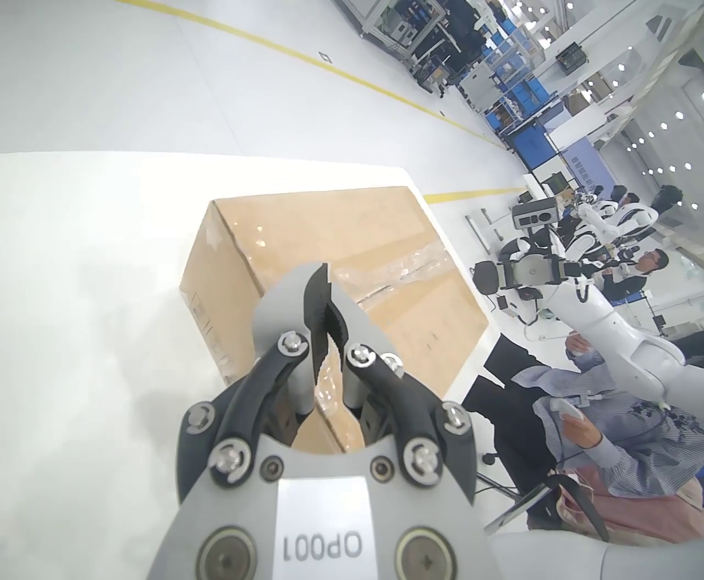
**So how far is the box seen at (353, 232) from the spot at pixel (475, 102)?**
768 cm.

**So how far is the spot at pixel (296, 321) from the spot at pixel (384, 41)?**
502 cm.

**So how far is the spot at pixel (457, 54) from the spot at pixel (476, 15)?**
57 cm.

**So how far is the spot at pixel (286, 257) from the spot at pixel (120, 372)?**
20 cm.

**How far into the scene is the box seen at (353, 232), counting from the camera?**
27 cm.

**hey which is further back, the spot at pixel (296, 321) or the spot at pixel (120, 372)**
The spot at pixel (120, 372).

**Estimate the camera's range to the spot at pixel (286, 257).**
21 cm.

